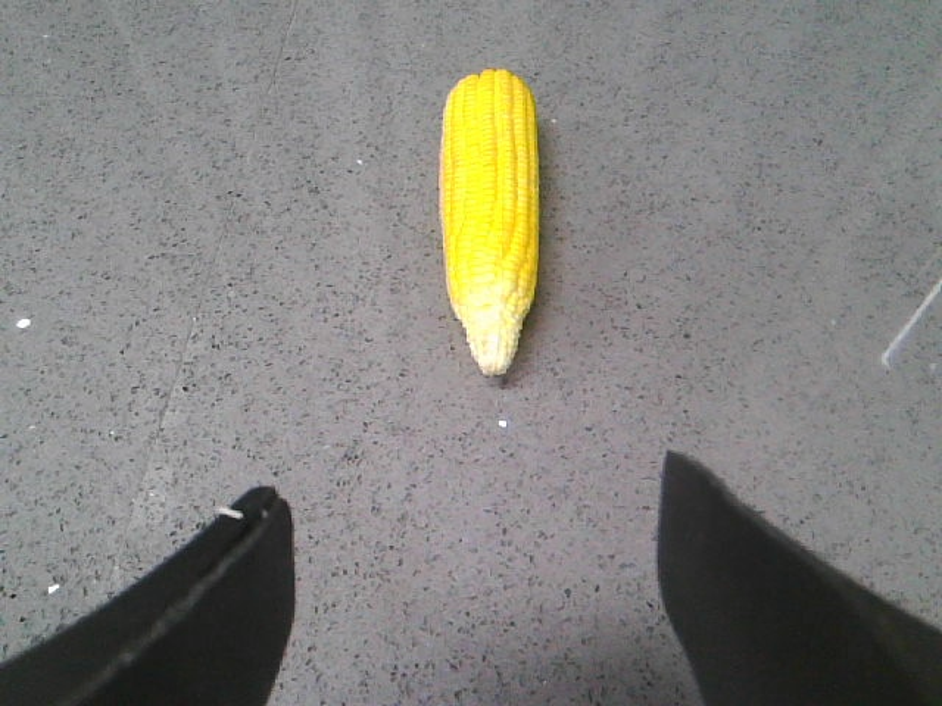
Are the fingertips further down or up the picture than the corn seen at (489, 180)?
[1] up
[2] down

[2] down

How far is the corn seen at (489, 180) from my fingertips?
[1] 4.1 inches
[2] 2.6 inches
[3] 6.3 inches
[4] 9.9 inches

[4] 9.9 inches

